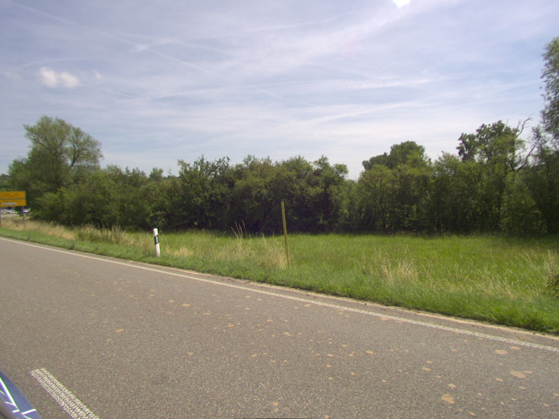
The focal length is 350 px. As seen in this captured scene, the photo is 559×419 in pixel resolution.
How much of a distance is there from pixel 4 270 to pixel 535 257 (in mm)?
16296

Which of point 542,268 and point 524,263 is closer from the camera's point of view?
point 542,268

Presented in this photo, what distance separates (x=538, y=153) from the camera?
20.7 m

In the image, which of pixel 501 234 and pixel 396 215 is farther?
pixel 396 215

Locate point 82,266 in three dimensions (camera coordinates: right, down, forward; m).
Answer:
(-5.61, 1.57, 9.90)

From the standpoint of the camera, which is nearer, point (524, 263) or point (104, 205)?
point (524, 263)

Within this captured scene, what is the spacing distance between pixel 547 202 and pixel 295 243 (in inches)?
566

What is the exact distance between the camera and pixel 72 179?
2116 inches

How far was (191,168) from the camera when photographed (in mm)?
31963

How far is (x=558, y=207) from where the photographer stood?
21311 millimetres

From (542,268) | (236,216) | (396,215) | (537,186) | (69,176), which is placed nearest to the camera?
(542,268)

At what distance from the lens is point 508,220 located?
21270 millimetres

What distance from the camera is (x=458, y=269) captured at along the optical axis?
1151 centimetres

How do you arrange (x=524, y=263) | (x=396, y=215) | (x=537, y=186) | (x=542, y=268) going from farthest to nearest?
(x=396, y=215), (x=537, y=186), (x=524, y=263), (x=542, y=268)

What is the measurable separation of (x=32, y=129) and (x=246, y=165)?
42.1 meters

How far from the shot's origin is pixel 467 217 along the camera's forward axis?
2279 centimetres

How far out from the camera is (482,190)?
2279 cm

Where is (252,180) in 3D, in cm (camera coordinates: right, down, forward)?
(-204, -210, 2618)

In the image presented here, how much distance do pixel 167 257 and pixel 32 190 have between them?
48888 mm

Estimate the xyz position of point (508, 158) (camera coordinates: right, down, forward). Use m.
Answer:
(13.19, -2.87, 20.14)

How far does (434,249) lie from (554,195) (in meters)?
9.07

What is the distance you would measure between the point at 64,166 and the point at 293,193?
4328 cm

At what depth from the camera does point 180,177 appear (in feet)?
103
